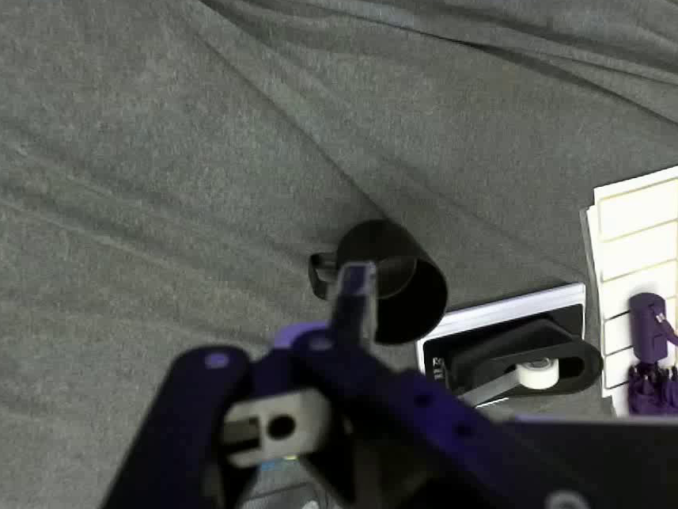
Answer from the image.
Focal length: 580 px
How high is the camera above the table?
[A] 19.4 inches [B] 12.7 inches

[A] 19.4 inches

